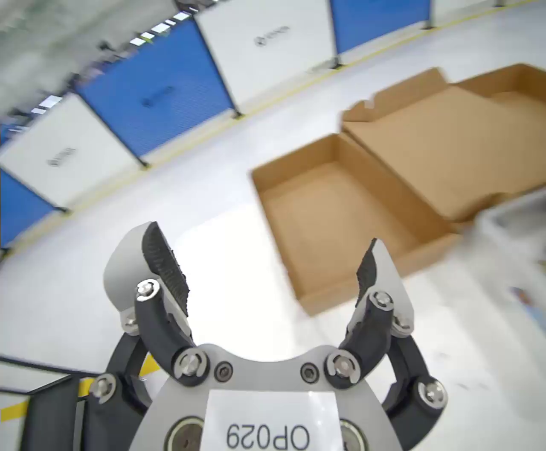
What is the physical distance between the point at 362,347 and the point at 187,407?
0.057 meters

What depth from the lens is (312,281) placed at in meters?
0.315

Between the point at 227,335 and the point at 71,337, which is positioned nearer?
the point at 227,335

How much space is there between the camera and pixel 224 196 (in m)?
0.597

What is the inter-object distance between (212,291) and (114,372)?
0.292m

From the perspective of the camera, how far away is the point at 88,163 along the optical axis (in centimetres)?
101.9

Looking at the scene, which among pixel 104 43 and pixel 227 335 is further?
pixel 104 43

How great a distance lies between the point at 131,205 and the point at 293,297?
0.859m

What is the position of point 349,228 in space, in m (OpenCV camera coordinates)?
(0.150, 0.003, 0.352)

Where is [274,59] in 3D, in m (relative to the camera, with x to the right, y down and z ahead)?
(0.056, -0.741, 0.876)

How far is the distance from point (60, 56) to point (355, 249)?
274.3 cm

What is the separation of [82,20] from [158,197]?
81.73 inches

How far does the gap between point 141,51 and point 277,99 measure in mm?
600

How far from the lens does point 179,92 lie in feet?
2.968

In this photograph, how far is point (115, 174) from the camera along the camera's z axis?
1071 mm

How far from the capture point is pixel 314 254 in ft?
1.118

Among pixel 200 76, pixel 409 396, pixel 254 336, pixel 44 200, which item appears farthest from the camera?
pixel 44 200

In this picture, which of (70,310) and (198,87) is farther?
(198,87)

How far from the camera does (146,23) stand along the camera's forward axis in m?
1.536

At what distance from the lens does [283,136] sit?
0.716 metres

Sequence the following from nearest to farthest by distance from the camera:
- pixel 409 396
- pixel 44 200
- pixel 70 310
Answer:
pixel 409 396, pixel 70 310, pixel 44 200

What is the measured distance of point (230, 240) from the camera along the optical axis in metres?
0.409

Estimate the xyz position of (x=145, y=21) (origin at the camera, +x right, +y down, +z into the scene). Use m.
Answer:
(-0.962, -1.684, 1.530)
